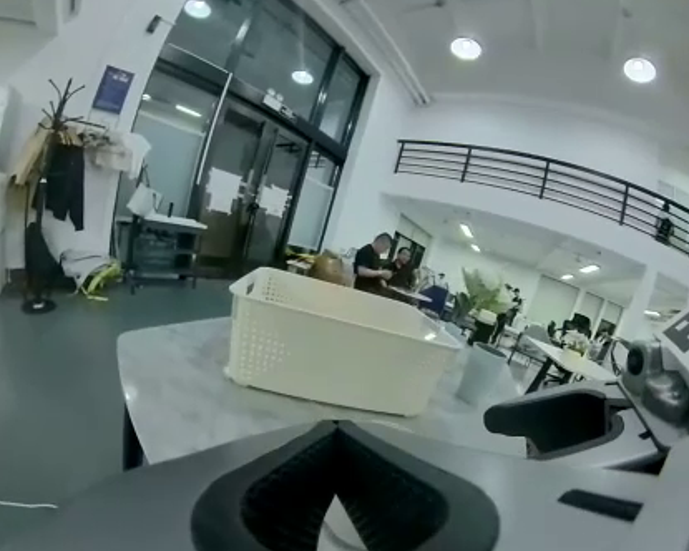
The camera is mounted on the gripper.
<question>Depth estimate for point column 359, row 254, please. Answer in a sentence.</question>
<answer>Point column 359, row 254 sits 2.881 m from the camera.</answer>
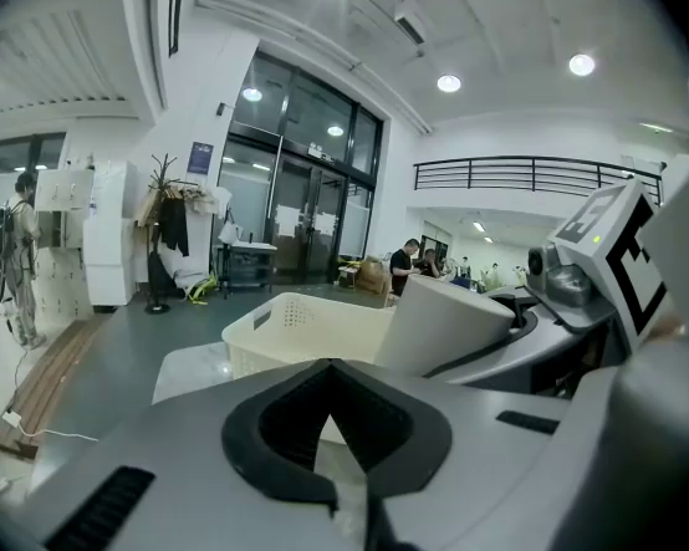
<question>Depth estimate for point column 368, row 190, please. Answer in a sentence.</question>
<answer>Point column 368, row 190 sits 4.442 m from the camera.</answer>
